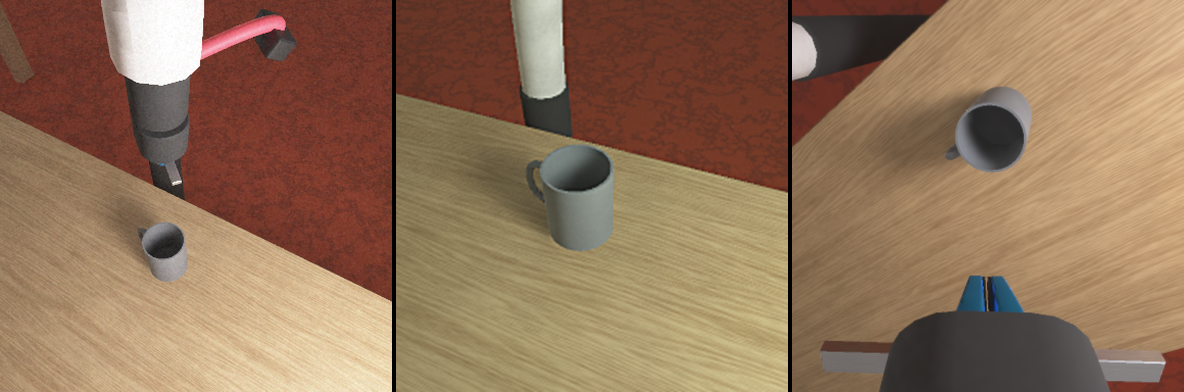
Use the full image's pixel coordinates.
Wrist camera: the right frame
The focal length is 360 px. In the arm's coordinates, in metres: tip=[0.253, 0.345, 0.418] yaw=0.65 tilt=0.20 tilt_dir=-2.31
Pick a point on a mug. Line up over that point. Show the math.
Mug: pixel (993, 131)
Going straight down, the gripper lands at: (1030, 108)
Offset right in the picture ≈ -0.051 m
Offset up in the picture ≈ -0.036 m
Picture right, in the arm's axes = (cos(yaw), sin(yaw)) = (cos(0.65), sin(0.65)) = (0.796, 0.605)
Picture up, in the arm's axes = (-sin(yaw), cos(yaw)) = (-0.605, 0.796)
Move = offset right × picture right + offset up × picture up = -0.051 × (0.796, 0.605) + (-0.036) × (-0.605, 0.796) = (-0.019, -0.060) m
Goal = tip + move = (0.253, 0.345) + (-0.019, -0.060) = (0.234, 0.285) m
Length of the move = √((-0.019)² + (-0.060)²) = 0.063 m
Lined up to begin with (within 0.02 m)? 0.063 ≥ 0.02, so no
